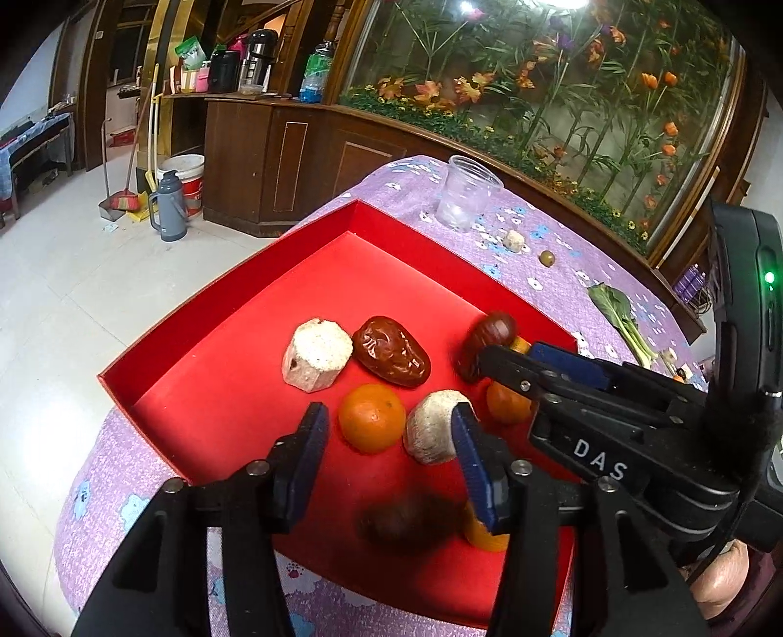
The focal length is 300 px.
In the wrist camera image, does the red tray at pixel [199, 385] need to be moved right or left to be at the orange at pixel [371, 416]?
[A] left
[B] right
[B] right
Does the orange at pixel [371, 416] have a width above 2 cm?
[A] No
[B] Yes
[B] Yes
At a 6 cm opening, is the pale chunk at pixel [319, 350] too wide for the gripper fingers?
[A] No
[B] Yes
[A] No
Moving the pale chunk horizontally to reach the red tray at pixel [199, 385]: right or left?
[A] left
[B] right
[A] left
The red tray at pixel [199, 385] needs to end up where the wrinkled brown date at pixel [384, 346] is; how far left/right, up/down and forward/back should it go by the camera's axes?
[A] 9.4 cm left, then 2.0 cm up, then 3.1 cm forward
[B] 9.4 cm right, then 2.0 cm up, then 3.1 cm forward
[B] 9.4 cm right, then 2.0 cm up, then 3.1 cm forward
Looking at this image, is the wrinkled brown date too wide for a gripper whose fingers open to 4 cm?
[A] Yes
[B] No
[B] No
